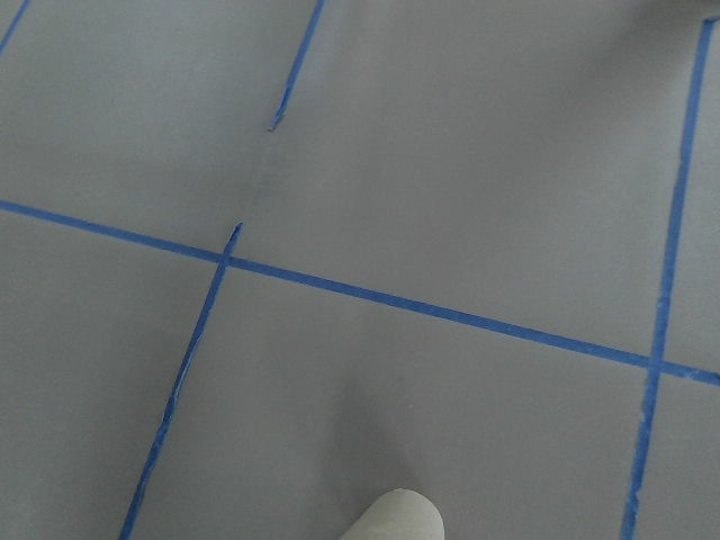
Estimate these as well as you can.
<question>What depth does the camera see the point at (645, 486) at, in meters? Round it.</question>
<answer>0.41 m.</answer>
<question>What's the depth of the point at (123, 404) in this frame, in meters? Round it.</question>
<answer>0.50 m.</answer>
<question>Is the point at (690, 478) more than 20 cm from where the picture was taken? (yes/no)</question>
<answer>Yes.</answer>
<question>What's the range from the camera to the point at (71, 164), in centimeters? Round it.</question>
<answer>59 cm.</answer>
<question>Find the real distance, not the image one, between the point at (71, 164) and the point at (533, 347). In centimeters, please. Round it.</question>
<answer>53 cm.</answer>
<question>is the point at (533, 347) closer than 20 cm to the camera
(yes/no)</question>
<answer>No.</answer>
